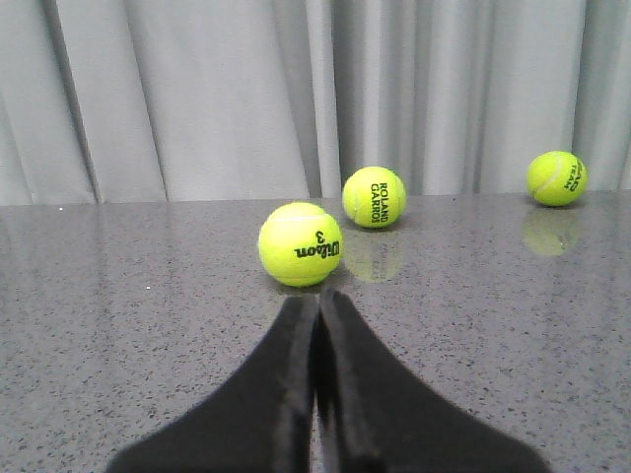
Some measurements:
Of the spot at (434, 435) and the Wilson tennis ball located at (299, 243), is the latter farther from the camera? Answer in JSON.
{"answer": true}

